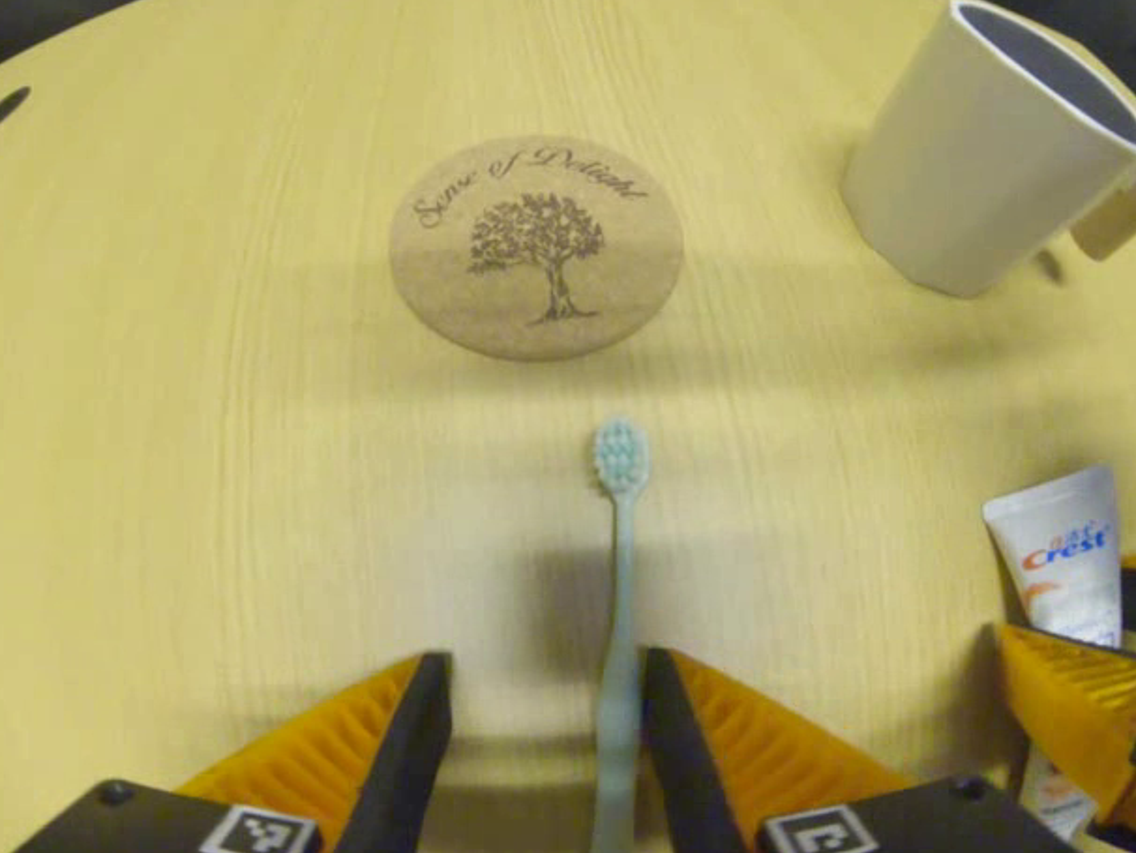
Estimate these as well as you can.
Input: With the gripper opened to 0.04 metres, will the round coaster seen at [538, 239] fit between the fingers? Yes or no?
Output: no
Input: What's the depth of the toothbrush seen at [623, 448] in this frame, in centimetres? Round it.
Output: 16 centimetres
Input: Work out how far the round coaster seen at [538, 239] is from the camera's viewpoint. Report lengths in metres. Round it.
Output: 0.18 metres
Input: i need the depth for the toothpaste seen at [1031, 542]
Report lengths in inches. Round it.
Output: 6 inches
